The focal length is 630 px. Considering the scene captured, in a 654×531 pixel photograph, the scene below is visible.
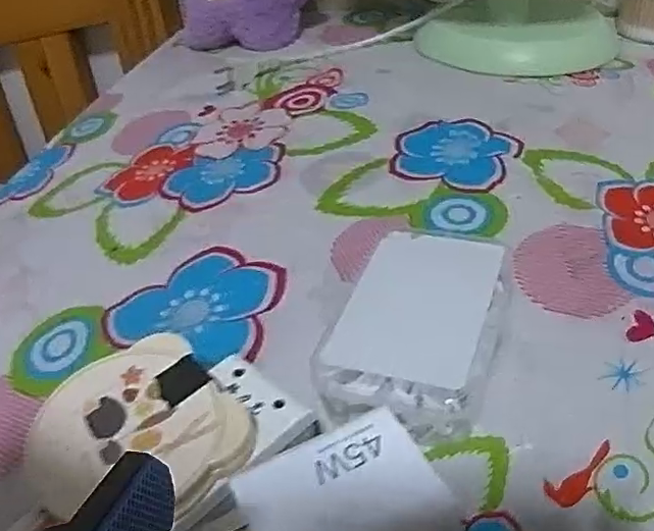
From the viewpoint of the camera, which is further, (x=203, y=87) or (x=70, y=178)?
(x=203, y=87)

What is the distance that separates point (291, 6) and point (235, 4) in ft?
0.16

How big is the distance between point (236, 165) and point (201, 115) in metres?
0.09

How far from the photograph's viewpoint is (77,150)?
0.44 m

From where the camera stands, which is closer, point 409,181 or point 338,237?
point 338,237

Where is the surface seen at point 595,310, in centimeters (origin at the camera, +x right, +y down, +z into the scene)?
(11.1, 1.9, 24.4)

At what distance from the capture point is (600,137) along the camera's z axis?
353 millimetres

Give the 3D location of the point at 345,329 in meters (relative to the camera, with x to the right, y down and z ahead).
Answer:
(0.006, 0.022, 0.217)

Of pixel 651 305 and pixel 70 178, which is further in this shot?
pixel 70 178

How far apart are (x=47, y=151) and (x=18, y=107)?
16.31 inches

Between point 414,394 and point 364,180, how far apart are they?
173 mm

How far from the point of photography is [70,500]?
0.18 metres

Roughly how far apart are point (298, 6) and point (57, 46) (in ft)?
1.10

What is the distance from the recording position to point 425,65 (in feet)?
1.53

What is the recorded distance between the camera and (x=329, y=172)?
1.173 feet

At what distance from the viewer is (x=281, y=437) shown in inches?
7.85

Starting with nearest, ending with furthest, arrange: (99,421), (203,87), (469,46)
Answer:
1. (99,421)
2. (469,46)
3. (203,87)

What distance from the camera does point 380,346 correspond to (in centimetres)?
20.9

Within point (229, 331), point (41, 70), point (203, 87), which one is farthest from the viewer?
point (41, 70)

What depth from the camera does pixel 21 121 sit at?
79.7cm

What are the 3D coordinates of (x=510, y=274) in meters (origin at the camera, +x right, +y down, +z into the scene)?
(0.081, 0.004, 0.269)

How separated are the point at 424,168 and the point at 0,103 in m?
0.69

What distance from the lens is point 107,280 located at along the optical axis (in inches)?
12.21
